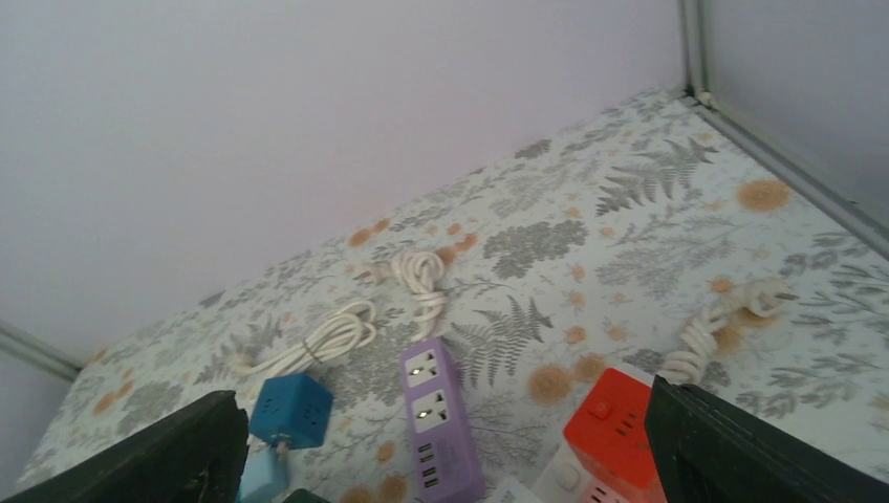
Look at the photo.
(1) Towing the blue cube socket at (295,402) and the red cube socket at (606,437) away from the lens together, is the red cube socket at (606,437) the trailing one?
A: no B: yes
Solution: B
(2) Within the frame, could more equal-width items be lined up side by side to the right of the red cube socket at (606,437) than to its left?
A: yes B: no
Solution: B
(3) From the camera's viewpoint, should the blue cube socket at (295,402) be moved right or left to close the sideways gap to the red cube socket at (606,437)?
A: right B: left
Solution: A
